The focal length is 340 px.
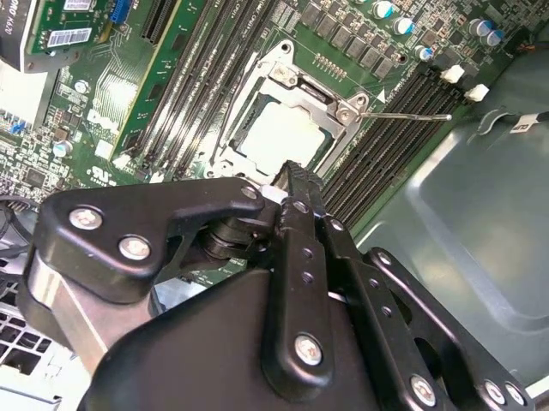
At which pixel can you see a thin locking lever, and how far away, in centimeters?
[407, 116], 21.2 centimeters

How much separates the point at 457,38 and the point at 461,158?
70mm

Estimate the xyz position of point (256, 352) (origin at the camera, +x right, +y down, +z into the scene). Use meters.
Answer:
(-0.003, 0.028, 0.065)

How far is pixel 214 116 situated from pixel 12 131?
13.1cm

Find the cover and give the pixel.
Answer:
(313, 91)

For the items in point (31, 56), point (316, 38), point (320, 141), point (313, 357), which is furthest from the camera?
point (320, 141)

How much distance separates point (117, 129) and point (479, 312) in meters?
0.226

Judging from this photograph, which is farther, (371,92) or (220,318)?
(371,92)

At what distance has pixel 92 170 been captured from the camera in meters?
0.232

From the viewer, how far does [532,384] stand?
0.119m

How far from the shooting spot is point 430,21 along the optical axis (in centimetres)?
19.0

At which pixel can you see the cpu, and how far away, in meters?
[277, 130], 0.212 meters

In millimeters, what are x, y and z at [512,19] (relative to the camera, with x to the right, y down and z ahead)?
(135, -105, 190)

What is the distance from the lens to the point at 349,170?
0.762ft

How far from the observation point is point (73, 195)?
0.237 ft

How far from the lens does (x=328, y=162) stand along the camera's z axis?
0.755ft

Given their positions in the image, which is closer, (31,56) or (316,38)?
(31,56)

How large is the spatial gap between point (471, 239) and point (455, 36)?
117 mm

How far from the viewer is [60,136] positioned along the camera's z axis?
215mm

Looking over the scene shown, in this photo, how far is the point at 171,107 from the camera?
0.682ft
